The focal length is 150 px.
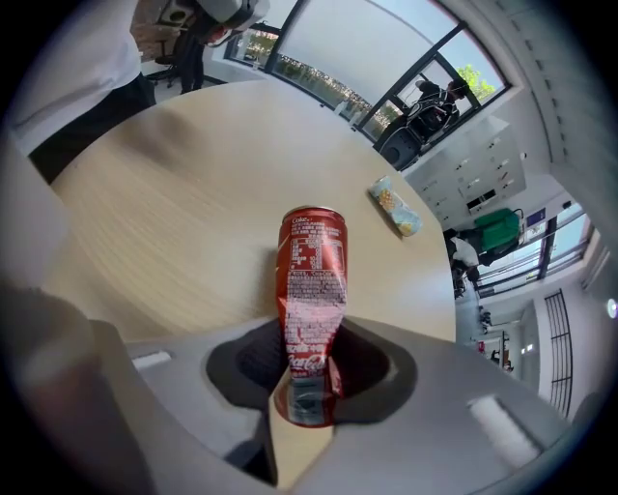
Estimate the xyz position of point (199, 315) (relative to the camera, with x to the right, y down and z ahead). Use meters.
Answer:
(-0.089, 0.057, 0.090)

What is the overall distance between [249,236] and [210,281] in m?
0.055

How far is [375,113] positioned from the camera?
58.68 inches

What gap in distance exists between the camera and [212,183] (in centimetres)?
13.5

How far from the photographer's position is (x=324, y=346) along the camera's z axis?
78 millimetres

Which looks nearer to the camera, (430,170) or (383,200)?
(383,200)

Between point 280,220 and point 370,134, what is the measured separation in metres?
2.358

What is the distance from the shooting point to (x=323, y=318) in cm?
8.2

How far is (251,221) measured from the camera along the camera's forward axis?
0.468ft

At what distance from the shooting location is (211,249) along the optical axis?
11.4 centimetres

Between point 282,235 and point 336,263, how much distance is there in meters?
0.043

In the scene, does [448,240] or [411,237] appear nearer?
[411,237]

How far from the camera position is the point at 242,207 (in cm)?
14.3

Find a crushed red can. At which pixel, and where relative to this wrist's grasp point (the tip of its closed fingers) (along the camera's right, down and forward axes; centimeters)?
(311, 276), offset (0.6, -3.2, -1.7)

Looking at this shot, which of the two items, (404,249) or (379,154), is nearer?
(404,249)

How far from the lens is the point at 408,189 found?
1.637ft

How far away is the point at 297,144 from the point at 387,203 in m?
0.208

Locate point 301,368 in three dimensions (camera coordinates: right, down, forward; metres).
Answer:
(-0.007, 0.078, 0.074)
